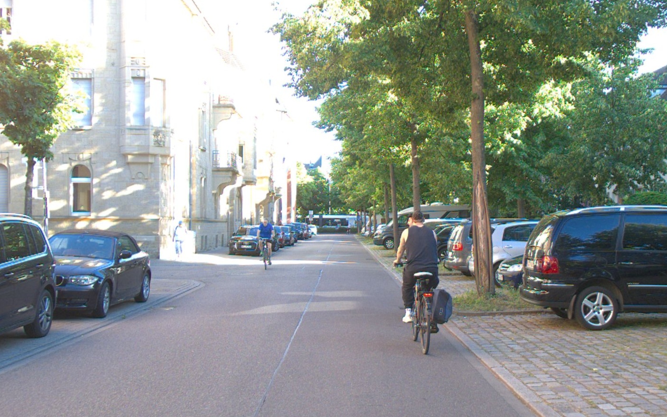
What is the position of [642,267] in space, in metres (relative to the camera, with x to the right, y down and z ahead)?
(4.53, 0.83, 11.07)

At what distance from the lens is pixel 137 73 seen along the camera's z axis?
108 ft

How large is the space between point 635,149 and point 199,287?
13154 millimetres

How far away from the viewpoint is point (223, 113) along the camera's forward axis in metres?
44.5

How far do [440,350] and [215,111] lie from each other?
120 feet

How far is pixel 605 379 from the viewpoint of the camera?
748cm

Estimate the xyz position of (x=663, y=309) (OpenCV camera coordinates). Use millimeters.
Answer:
(4799, 1395, 10957)

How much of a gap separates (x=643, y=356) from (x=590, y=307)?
8.46 feet

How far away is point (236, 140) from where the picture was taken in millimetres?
53835

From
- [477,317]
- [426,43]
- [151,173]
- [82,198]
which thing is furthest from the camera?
[82,198]

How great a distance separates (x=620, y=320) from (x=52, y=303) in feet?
28.5

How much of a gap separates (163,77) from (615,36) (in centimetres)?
2435

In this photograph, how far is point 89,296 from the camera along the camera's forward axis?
1291cm

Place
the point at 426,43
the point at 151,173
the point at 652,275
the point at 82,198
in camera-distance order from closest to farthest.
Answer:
the point at 652,275, the point at 426,43, the point at 151,173, the point at 82,198

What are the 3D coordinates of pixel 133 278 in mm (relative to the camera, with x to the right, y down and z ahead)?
(-3835, 1283, 14785)

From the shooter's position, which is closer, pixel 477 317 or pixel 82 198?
pixel 477 317

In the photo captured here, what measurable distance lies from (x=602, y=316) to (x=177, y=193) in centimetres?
2831

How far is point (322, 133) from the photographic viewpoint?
4078 cm

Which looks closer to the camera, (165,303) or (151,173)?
(165,303)

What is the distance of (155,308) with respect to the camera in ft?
48.7

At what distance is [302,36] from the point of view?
1322 cm

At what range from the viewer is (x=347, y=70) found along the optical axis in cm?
1389

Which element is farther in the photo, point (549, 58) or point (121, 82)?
point (121, 82)
